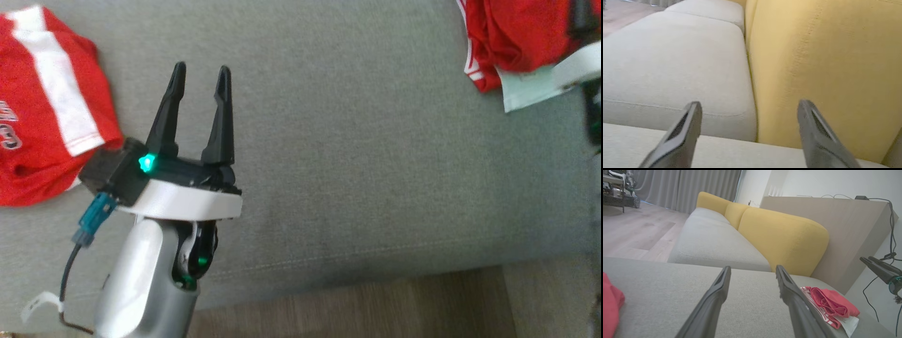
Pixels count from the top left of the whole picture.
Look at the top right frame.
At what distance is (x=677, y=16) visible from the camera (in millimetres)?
1307

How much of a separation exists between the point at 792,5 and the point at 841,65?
0.18m

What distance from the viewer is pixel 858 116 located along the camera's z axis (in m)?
0.51

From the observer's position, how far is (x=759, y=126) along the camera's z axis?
24.39 inches

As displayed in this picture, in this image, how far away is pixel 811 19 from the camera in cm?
46.1

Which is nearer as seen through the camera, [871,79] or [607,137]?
[607,137]

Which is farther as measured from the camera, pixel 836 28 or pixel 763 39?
pixel 763 39

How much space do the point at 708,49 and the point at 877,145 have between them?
611 millimetres

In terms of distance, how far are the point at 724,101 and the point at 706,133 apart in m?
0.09

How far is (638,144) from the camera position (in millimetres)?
360

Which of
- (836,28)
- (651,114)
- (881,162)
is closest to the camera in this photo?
(836,28)

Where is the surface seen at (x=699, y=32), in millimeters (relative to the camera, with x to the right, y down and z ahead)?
(-235, -228, 1057)

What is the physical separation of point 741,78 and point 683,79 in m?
0.20

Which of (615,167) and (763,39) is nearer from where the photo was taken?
(615,167)

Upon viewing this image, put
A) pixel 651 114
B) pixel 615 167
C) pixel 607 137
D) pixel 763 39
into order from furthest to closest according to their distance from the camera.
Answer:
pixel 763 39 > pixel 651 114 > pixel 607 137 > pixel 615 167

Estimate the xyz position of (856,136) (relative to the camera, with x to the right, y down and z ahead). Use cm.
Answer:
(22.9, 11.7, 53.3)

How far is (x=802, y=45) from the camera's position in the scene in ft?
1.55

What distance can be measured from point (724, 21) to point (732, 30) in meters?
0.17

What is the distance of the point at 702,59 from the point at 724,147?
16.83 inches

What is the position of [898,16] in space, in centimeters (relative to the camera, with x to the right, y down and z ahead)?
(26.7, -12.4, 44.5)

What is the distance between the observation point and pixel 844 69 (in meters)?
0.47

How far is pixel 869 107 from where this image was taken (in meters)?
0.50

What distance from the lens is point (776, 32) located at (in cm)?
62.7
